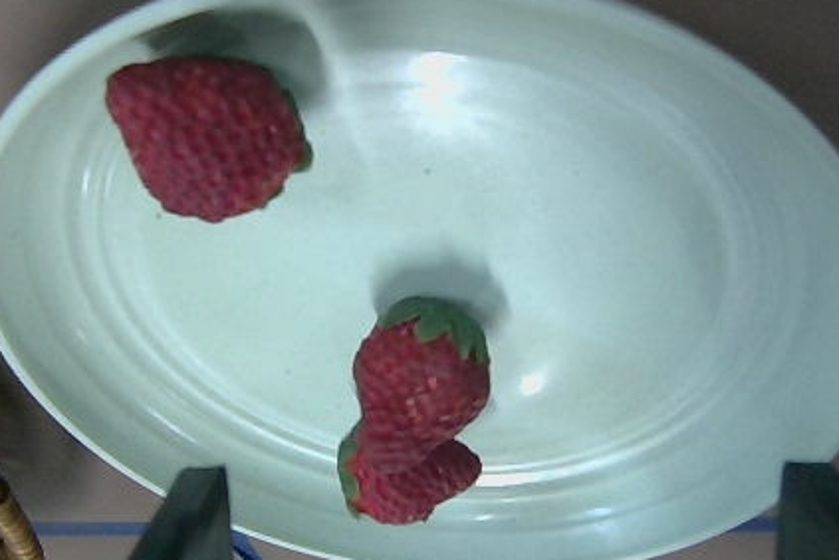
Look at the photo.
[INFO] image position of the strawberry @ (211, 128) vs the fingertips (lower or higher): Higher.
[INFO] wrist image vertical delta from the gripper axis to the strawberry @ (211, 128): Up 0.06m.
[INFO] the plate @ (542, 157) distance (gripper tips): 0.06m.
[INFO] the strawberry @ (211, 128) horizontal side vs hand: Left.
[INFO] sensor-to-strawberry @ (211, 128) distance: 0.16m.
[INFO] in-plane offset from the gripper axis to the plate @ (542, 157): Right 0.01m / up 0.05m.
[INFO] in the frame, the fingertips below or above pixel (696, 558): Above.
